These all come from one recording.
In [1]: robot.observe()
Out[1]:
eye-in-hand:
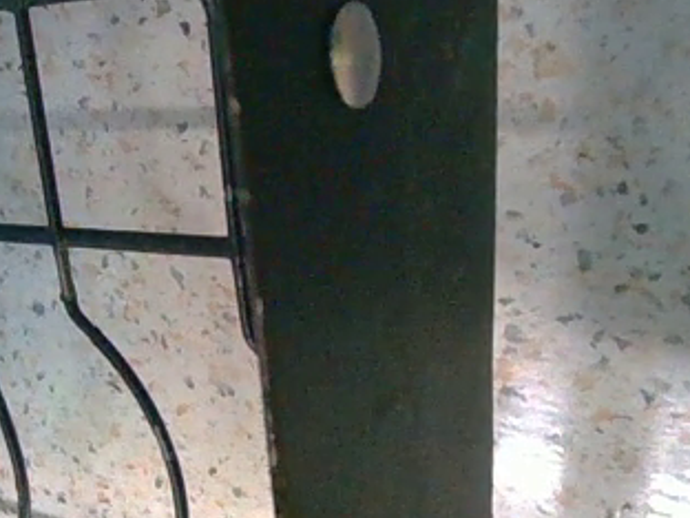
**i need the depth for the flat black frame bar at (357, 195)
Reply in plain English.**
As far as I can tell, the flat black frame bar at (357, 195) is 6.8 centimeters from the camera.

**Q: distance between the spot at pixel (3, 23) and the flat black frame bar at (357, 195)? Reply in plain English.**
The 3D distance between the spot at pixel (3, 23) and the flat black frame bar at (357, 195) comes to 12.4 centimeters.

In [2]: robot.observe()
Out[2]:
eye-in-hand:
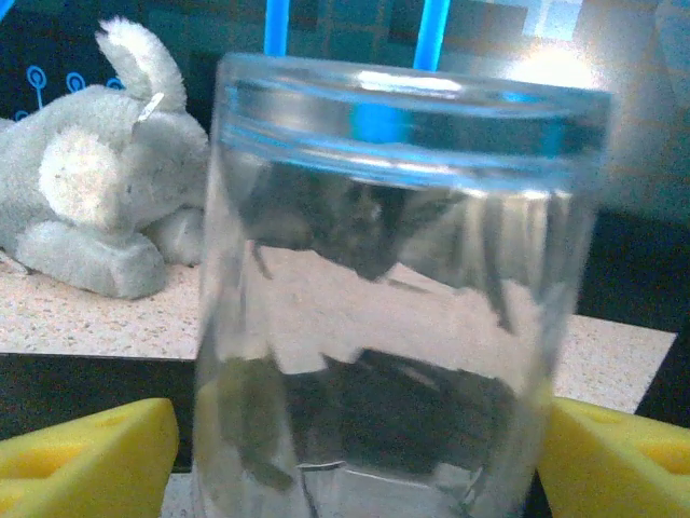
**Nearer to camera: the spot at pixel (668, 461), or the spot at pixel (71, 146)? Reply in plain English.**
Depth-wise, of the spot at pixel (668, 461) and the spot at pixel (71, 146), the nearer is the spot at pixel (668, 461).

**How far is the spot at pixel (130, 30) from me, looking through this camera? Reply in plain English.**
As far as I can tell, the spot at pixel (130, 30) is 26.1 centimeters from the camera.

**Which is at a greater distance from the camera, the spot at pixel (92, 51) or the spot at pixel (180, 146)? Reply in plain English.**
Between the spot at pixel (92, 51) and the spot at pixel (180, 146), the object deeper in the scene is the spot at pixel (92, 51).

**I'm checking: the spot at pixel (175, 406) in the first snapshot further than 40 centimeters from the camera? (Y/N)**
N

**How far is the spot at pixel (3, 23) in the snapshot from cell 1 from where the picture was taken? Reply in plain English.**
From where the picture was taken, the spot at pixel (3, 23) in the snapshot from cell 1 is about 16.5 centimeters away.

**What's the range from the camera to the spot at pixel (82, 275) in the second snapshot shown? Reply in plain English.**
Looking through the camera, the spot at pixel (82, 275) in the second snapshot shown is about 27.6 centimeters away.

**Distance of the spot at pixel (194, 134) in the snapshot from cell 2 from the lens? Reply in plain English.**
The distance from the camera to the spot at pixel (194, 134) in the snapshot from cell 2 is 30.4 centimeters.

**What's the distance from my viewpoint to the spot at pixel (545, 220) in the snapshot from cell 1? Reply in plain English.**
The spot at pixel (545, 220) in the snapshot from cell 1 has a depth from the camera of 12.1 centimeters.

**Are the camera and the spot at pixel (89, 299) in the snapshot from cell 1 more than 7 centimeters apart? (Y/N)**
Y

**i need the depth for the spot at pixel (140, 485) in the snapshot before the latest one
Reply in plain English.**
Looking through the camera, the spot at pixel (140, 485) in the snapshot before the latest one is about 18.1 centimeters away.

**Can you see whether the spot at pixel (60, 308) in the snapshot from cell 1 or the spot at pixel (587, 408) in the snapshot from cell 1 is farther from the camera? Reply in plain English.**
Between the spot at pixel (60, 308) in the snapshot from cell 1 and the spot at pixel (587, 408) in the snapshot from cell 1, the object deeper in the scene is the spot at pixel (60, 308) in the snapshot from cell 1.

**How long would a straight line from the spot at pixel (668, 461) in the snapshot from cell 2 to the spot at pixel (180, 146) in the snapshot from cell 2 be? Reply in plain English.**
The direct distance between the spot at pixel (668, 461) in the snapshot from cell 2 and the spot at pixel (180, 146) in the snapshot from cell 2 works out to 30.1 centimeters.

